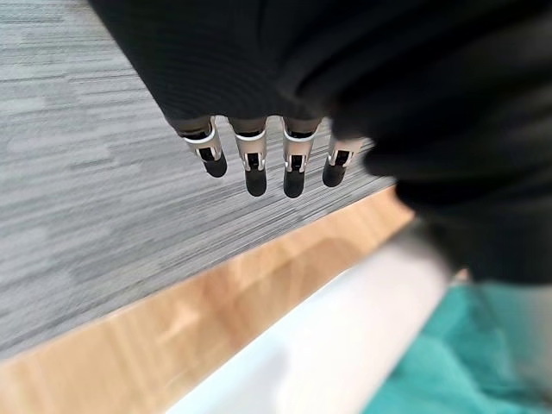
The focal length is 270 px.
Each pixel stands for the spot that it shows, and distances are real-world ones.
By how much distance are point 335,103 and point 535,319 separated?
0.10 metres

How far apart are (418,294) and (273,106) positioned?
75mm

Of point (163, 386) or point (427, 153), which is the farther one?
point (163, 386)

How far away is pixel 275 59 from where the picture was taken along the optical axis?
0.214 feet

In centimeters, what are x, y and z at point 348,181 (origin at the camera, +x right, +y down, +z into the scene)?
(20.9, -12.8, 84.4)

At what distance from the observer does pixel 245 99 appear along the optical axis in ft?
0.26

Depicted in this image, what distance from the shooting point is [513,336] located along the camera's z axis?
0.10 metres

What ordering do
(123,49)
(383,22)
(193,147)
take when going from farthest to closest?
(193,147) → (123,49) → (383,22)

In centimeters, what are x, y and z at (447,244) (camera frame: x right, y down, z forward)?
(5.9, 0.8, 9.7)

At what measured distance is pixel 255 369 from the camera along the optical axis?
6.9 cm

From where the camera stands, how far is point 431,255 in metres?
0.09

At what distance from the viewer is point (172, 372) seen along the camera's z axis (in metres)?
0.16

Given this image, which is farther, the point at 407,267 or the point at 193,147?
the point at 193,147

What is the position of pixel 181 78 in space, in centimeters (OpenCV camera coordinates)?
(-2.7, -3.8, 7.2)

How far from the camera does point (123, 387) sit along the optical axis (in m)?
0.15

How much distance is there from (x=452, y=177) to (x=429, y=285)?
0.120 ft

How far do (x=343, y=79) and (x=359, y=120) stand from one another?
1.6 centimetres

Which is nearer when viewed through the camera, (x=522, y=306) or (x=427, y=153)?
(x=427, y=153)

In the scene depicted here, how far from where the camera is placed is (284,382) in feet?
0.22

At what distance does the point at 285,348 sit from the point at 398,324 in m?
0.04

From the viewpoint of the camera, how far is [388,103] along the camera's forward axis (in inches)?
2.46

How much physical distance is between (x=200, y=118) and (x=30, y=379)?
0.518ft

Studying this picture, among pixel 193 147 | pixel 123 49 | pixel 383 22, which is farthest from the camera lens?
pixel 193 147
